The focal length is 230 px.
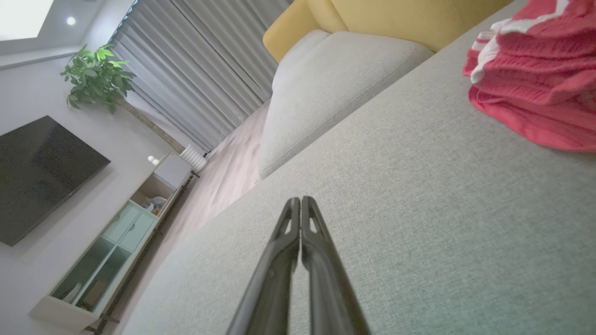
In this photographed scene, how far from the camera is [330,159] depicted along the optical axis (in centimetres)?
33.8

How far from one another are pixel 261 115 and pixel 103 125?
76.49 inches

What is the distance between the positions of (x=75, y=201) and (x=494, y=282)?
298.3 cm

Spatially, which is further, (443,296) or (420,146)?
(420,146)

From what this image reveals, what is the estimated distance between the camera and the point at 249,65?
3357mm

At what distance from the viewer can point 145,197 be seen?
2.696m

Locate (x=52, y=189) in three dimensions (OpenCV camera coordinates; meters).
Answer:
(-2.155, 0.029, 1.924)

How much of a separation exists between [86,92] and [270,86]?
90.33 inches

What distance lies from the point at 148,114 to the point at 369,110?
4.074 meters

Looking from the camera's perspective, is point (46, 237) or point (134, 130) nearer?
point (46, 237)

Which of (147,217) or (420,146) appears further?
(147,217)

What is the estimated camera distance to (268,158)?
26.49 inches

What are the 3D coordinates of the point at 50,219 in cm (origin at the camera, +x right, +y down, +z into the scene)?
(-213.3, 28.9, 188.5)

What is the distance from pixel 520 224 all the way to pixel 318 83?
0.693 meters

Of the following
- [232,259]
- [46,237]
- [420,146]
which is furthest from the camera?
[46,237]

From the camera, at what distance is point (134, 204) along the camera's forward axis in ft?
7.186

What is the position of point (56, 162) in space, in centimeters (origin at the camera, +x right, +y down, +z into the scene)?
(-226.4, -22.2, 205.5)

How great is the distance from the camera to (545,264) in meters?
0.124

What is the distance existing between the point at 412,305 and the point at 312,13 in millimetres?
2825

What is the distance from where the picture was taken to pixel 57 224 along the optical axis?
1.910 m

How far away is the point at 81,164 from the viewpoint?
2237 millimetres

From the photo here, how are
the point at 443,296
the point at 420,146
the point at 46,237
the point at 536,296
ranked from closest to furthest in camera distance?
the point at 536,296 → the point at 443,296 → the point at 420,146 → the point at 46,237

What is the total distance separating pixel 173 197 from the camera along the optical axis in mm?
2644
